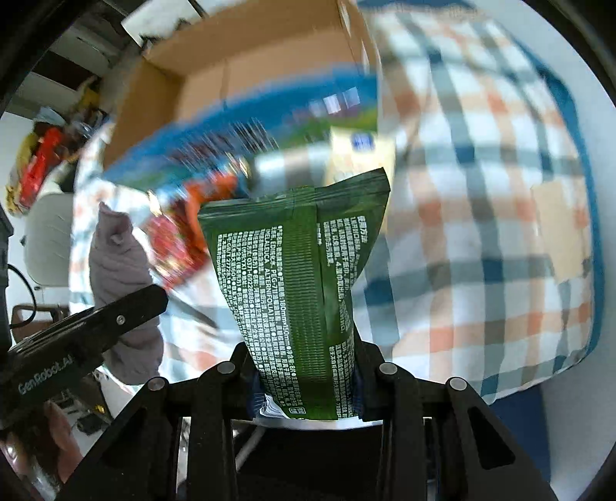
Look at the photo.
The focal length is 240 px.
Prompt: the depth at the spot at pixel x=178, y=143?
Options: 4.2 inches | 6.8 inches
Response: 6.8 inches

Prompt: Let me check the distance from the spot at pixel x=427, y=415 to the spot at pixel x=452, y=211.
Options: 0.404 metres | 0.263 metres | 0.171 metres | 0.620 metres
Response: 0.171 metres

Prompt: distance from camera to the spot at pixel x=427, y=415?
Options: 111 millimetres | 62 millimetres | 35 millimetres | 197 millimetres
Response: 62 millimetres

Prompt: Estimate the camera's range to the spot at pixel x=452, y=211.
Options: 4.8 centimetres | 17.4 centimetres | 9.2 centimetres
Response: 17.4 centimetres

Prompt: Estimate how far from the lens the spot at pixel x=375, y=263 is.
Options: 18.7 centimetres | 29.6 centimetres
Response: 18.7 centimetres

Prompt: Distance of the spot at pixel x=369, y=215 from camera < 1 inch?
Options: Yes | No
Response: No

